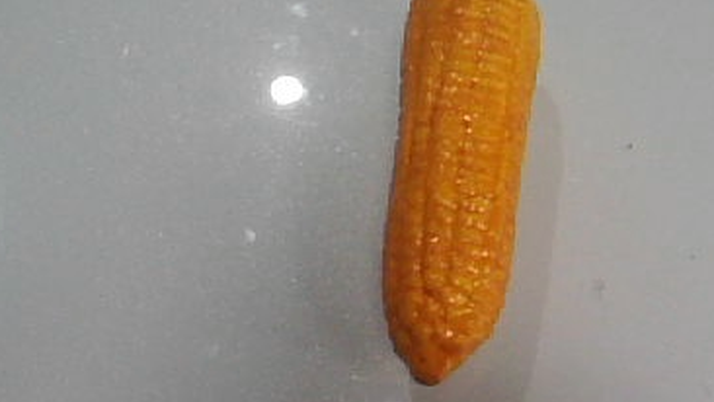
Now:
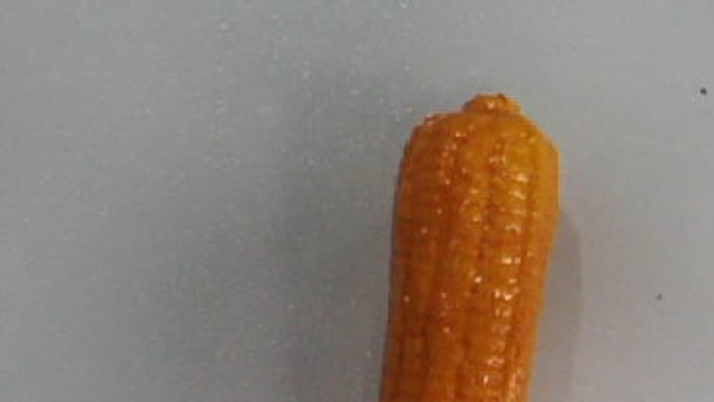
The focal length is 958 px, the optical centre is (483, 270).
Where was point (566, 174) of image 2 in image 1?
[546, 53]
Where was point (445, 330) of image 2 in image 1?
[449, 113]
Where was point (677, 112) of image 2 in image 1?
[637, 8]
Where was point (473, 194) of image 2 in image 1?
[471, 12]
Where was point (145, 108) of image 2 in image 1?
[188, 5]
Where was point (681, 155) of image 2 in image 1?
[642, 39]
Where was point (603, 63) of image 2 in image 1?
out of view
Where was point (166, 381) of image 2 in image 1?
[195, 214]
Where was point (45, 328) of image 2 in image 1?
[89, 172]
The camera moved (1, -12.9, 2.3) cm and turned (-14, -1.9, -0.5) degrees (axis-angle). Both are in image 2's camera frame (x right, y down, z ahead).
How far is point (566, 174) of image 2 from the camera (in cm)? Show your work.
Match in image 1: (546, 53)
Lens distortion: small
Corrected for the turn = (546, 53) rotated by (14, 1.9, 0.5) degrees = (589, -213)
Parallax in y = -213 - 174 = -387 px
Pixels from centre = -213 - 270 = -483 px
Depth = (focal length * move down - pixels from centre * move ahead) / parallax = (958 * (-12.9) - (-483) * 2.3) / (-387) = (-12358.2 - (-1110.9)) / (-387) = -11247.3 / (-387) = 29.1 cm
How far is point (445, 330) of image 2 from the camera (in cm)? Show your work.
Match in image 1: (449, 113)
Lens distortion: small
Corrected for the turn = (449, 113) rotated by (14, 1.9, 0.5) degrees = (482, -143)
Parallax in y = -143 - 330 = -473 px
Pixels from centre = -143 - 270 = -413 px
Depth = (focal length * move down - pixels from centre * move ahead) / parallax = (958 * (-12.9) - (-413) * 2.3) / (-473) = (-12358.2 - (-949.9)) / (-473) = -11408.3 / (-473) = 24.1 cm
